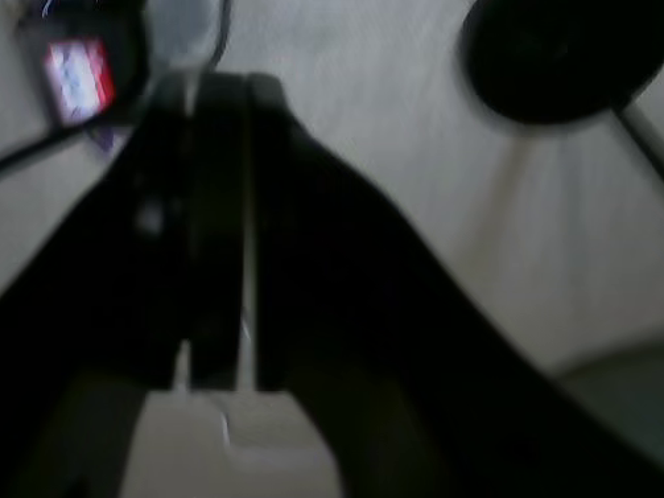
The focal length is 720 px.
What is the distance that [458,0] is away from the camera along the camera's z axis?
619 mm

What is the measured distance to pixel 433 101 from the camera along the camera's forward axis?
2.243ft

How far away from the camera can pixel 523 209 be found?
2.604ft

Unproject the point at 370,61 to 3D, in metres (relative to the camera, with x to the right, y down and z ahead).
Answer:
(0.032, -0.167, 0.645)

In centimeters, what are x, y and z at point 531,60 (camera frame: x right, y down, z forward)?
(17.5, -17.0, 66.8)

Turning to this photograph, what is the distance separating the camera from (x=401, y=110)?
0.686 meters

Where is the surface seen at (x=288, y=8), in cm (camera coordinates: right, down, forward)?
(-3.8, -20.3, 59.8)

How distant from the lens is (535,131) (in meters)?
0.725

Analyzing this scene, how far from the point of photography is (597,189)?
79.0 cm

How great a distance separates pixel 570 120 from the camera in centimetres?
72.2

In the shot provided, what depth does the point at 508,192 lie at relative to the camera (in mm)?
776

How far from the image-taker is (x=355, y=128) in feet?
2.273
